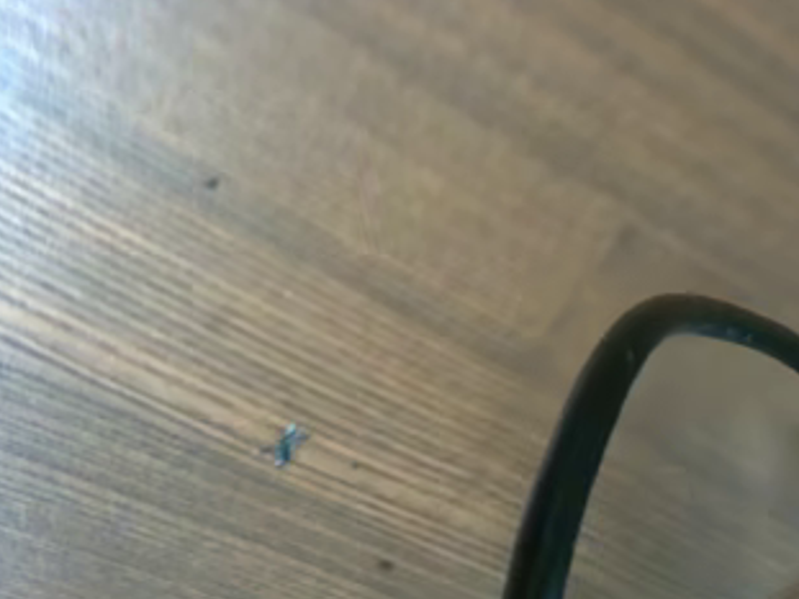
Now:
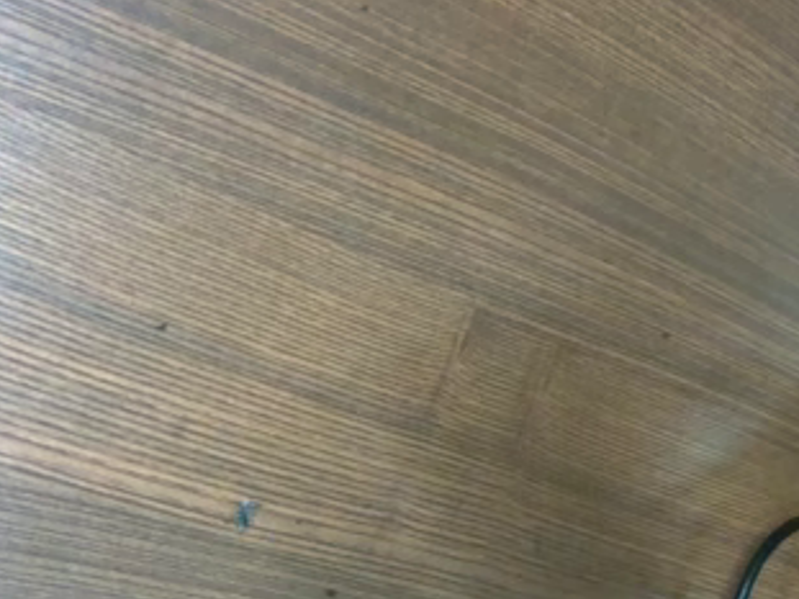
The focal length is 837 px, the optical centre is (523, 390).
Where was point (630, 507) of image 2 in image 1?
[785, 518]
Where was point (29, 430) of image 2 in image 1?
[26, 292]
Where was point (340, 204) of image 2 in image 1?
[464, 56]
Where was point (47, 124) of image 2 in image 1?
out of view
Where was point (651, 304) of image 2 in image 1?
out of view
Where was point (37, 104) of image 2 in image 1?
out of view
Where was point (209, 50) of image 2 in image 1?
out of view
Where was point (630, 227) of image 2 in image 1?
out of view
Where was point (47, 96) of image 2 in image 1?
out of view
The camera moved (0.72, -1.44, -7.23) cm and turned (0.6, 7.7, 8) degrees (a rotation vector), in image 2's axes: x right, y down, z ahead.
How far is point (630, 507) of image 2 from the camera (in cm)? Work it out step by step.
Match in image 1: (785, 518)
Lens distortion: small
With the camera's turn undone = (785, 518) rotated by (-0.6, -7.7, -8) degrees = (682, 494)
Shift in x = 682 - 630 = 52 px
Pixels from centre = 682 - 523 = 159 px
Depth = (focal length * move right - pixels from centre * move ahead) / shift = (837 * 0.72 - 159 * (-7.23)) / 52 = (602.64 - (-1149.57)) / 52 = 1752.21 / 52 = 33.7 cm
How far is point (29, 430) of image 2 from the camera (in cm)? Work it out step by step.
Match in image 1: (26, 292)
Lens distortion: small
With the camera's turn undone = (26, 292) rotated by (-0.6, -7.7, -8) degrees = (-149, 377)
Shift in x = -149 - 29 = -178 px
Pixels from centre = -149 - 523 = -672 px
Depth = (focal length * move right - pixels from centre * move ahead) / shift = (837 * 0.72 - (-672) * (-7.23)) / (-178) = (602.64 - 4858.56) / (-178) = -4255.92 / (-178) = 23.9 cm
